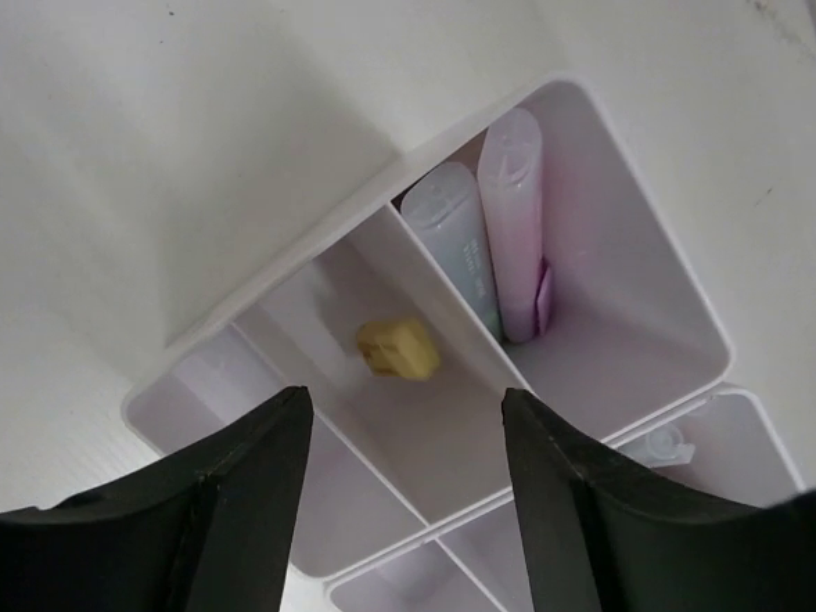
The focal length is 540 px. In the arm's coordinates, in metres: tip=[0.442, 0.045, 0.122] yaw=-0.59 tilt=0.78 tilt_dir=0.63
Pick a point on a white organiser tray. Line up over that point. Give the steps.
White organiser tray: pixel (406, 464)
Where the gripper would land: (342, 339)
Offset right in the picture ≈ 0.015 m
Offset up in the picture ≈ -0.042 m
Picture right, in the arm's axes = (cos(yaw), sin(yaw)) = (cos(-0.59), sin(-0.59)) = (0.831, -0.556)
Picture up, in the arm's axes = (-sin(yaw), cos(yaw)) = (0.556, 0.831)
Move = offset right · picture right + offset up · picture up = 0.015 · (0.831, -0.556) + (-0.042) · (0.556, 0.831) = (-0.011, -0.043) m
New position = tip + move = (0.442, 0.045) + (-0.011, -0.043) = (0.431, 0.002) m
Distance to move = √((-0.011)² + (-0.043)²) = 0.044 m
Lined up before the move (within 0.02 m)? 0.044 ≥ 0.02, so no
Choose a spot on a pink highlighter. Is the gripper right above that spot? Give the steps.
Pink highlighter: pixel (509, 173)
Where the gripper would land: (342, 339)
Offset right in the picture ≈ 0.024 m
Offset up in the picture ≈ 0.059 m
Picture right, in the arm's axes = (cos(yaw), sin(yaw)) = (cos(-0.59), sin(-0.59)) = (0.831, -0.556)
Picture up, in the arm's axes = (-sin(yaw), cos(yaw)) = (0.556, 0.831)
Move = offset right · picture right + offset up · picture up = 0.024 · (0.831, -0.556) + 0.059 · (0.556, 0.831) = (0.053, 0.036) m
New position = tip + move = (0.442, 0.045) + (0.053, 0.036) = (0.495, 0.081) m
Distance to move = √(0.053² + 0.036²) = 0.064 m
Lined up (within 0.02 m)? 0.064 ≥ 0.02, so no
